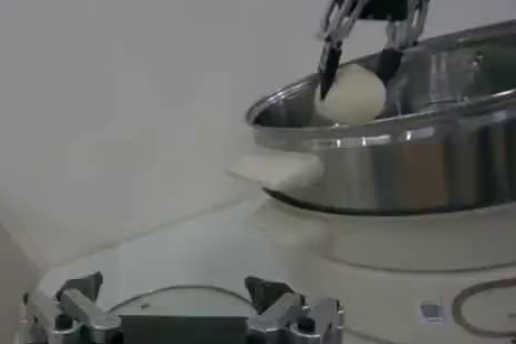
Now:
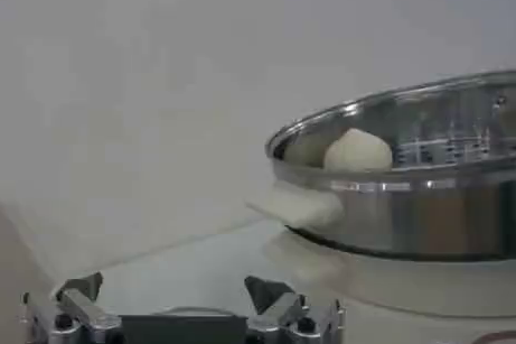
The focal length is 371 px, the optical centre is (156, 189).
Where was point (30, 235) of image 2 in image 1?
[15, 225]
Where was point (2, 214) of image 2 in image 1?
out of view
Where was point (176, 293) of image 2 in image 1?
[164, 273]
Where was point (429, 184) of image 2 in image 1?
[408, 134]
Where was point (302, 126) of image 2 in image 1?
[283, 95]
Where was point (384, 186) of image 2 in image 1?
[364, 141]
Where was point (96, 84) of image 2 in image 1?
[74, 65]
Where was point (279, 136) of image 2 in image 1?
[259, 105]
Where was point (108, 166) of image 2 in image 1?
[90, 149]
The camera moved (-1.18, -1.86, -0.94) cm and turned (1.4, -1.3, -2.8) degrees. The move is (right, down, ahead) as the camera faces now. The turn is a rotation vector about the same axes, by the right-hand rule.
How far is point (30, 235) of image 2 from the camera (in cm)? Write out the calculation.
In image 1: (15, 225)
Lens distortion: small
Without the rotation = (15, 225) rotated by (-1.4, 1.3, 2.8) degrees = (22, 227)
Shift in x = 22 - 30 = -8 px, too small to triangulate
Depth by eye ≈ 73.8 cm
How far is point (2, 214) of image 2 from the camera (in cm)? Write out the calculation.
In image 1: out of view, so can't triangulate
Depth by eye ≈ 72.3 cm
